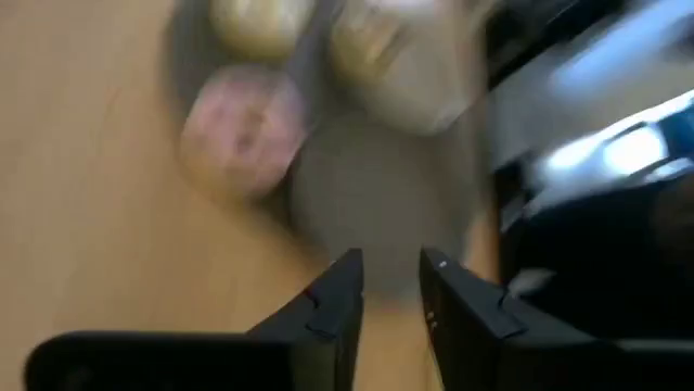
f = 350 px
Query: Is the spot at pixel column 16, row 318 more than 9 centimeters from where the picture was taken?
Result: yes
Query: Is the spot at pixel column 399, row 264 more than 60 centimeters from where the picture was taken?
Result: no
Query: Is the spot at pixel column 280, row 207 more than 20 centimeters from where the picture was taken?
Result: yes
